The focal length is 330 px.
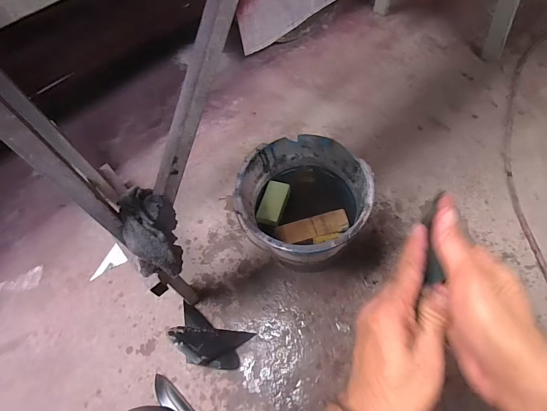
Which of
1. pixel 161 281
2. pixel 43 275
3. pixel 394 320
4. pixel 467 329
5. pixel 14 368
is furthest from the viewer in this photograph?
pixel 43 275

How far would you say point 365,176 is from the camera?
62.9cm

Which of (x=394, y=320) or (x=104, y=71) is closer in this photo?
(x=394, y=320)

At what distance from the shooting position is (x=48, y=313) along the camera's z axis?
0.81 meters

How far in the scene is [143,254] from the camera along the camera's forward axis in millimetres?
483

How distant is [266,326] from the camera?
0.73 m

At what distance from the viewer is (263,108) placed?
3.574 ft

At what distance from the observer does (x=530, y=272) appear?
72.3 centimetres

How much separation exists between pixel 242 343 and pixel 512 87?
3.534 ft

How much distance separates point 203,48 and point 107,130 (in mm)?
797

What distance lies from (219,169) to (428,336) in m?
0.79

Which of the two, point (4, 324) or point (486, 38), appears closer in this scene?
point (4, 324)

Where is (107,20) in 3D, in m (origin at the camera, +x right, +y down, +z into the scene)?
(-0.569, -0.632, 1.111)

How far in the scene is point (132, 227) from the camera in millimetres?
467

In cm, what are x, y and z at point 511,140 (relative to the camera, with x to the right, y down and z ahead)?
(65.2, -17.9, 89.4)

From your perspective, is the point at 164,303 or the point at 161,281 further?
the point at 164,303

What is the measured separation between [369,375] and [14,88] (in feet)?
2.12

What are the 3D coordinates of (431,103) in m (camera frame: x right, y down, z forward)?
(0.488, -0.315, 1.005)

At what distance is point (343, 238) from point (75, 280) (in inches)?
27.91

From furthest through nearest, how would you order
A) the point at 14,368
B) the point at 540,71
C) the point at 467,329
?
the point at 540,71, the point at 14,368, the point at 467,329

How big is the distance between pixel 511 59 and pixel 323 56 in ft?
1.98

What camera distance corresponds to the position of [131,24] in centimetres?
117.5

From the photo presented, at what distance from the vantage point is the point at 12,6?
0.51m
